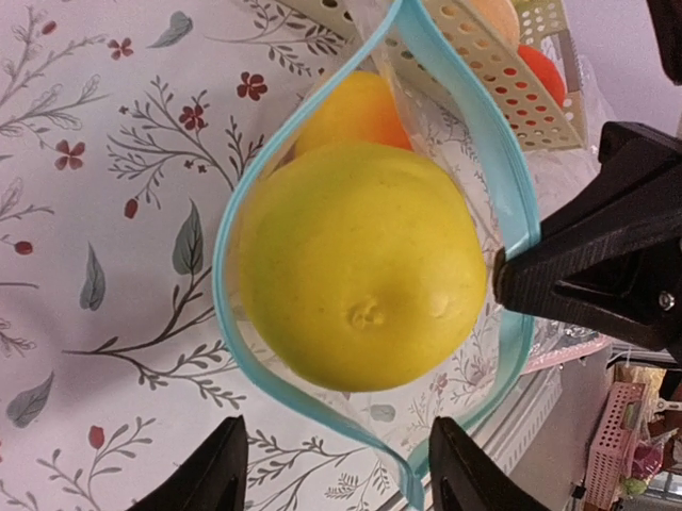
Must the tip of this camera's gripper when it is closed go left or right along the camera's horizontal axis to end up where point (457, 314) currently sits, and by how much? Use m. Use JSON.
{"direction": "right", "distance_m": 0.029}

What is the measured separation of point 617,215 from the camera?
0.081m

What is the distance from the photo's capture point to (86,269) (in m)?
0.123

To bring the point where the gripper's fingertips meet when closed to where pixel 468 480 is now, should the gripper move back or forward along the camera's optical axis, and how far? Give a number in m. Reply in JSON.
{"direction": "back", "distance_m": 0.031}

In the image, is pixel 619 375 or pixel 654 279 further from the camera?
pixel 619 375

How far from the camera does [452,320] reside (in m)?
0.085

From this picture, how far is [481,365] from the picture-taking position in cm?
27.5

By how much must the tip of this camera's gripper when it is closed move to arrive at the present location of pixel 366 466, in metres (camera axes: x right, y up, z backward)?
(0.018, -0.086, -0.110)

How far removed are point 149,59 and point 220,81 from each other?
37 millimetres

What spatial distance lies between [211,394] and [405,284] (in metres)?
0.117

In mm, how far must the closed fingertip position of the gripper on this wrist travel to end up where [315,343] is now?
32

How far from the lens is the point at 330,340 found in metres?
0.083

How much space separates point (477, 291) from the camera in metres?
0.088

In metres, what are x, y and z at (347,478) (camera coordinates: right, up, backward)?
(0.006, -0.141, -0.195)

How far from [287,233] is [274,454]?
5.55 inches

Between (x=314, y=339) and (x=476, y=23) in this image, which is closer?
(x=314, y=339)

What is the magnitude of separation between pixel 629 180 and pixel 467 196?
181mm

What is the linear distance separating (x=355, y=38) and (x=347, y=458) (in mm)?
256

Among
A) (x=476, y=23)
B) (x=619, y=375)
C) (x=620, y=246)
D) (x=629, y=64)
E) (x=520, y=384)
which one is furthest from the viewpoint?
(x=619, y=375)

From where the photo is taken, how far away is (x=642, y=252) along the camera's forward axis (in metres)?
0.095

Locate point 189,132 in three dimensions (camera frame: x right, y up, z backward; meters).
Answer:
(-0.067, 0.053, -0.149)

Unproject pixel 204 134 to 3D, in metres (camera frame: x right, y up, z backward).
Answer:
(-0.061, 0.053, -0.153)

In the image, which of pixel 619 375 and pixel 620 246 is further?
pixel 619 375

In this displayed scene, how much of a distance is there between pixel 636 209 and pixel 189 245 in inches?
6.51

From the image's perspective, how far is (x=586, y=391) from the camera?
0.491 metres

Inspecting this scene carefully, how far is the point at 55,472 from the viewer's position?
104 millimetres

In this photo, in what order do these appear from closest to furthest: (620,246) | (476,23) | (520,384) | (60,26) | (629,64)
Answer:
1. (620,246)
2. (60,26)
3. (476,23)
4. (520,384)
5. (629,64)
